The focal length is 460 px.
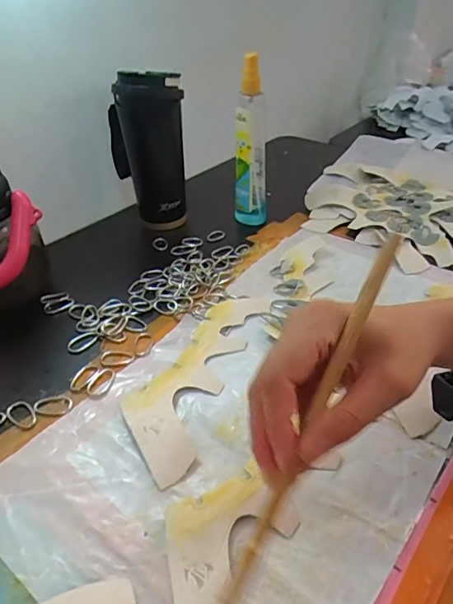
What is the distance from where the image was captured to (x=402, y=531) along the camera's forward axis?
31.2cm

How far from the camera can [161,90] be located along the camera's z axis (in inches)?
21.94

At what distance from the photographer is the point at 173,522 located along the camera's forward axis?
0.316m

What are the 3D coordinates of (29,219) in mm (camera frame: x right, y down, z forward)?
(-204, -86, 481)

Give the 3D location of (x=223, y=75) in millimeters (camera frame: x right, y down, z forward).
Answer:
(-4, -285, 583)

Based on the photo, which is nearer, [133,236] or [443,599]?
[443,599]

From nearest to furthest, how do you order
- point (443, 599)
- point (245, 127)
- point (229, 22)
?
point (443, 599), point (229, 22), point (245, 127)

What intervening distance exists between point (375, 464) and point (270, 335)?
0.155 meters

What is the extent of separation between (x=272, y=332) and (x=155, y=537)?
0.217 metres

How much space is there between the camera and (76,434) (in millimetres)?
387

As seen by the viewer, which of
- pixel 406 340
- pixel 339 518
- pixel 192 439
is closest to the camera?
pixel 406 340

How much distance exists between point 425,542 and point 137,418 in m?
0.227

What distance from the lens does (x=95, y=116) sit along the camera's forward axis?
62.0 cm

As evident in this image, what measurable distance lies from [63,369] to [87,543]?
0.594ft

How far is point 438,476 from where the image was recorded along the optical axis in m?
0.346

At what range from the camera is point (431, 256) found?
593 millimetres

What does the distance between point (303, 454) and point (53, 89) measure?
1.861ft

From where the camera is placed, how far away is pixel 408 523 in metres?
0.316

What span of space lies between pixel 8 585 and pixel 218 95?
0.571 meters

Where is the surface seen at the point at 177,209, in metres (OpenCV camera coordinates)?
(-0.071, -0.134, 0.669)

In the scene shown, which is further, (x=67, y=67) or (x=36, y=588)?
(x=67, y=67)

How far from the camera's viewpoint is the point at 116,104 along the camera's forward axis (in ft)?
1.929

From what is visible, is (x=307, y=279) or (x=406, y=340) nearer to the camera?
(x=406, y=340)
